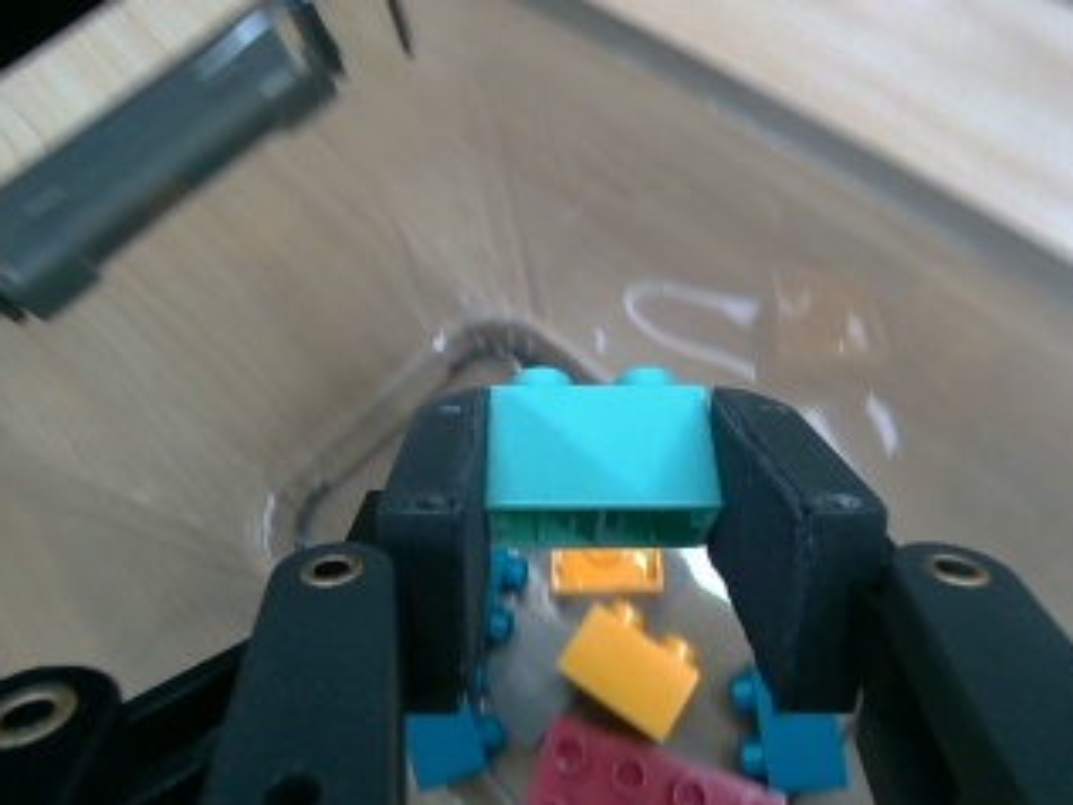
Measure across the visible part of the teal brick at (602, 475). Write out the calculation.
True size ≈ 2.3 cm
Edge pixels: (602, 387), (602, 546)
Apparent size = 546 - 387 = 159 px
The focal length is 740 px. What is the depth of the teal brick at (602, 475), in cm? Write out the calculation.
Distance from the camera = focal length * true size / apparent size = 740 * 2.3 / 159 = 10.7 cm
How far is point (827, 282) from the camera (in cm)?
26.2
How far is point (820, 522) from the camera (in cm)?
7.1
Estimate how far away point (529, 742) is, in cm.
20.7
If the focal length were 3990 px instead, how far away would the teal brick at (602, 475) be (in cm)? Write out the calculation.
Distance from the camera = focal length * true size / apparent size = 3990 * 2.3 / 159 = 57.7 cm
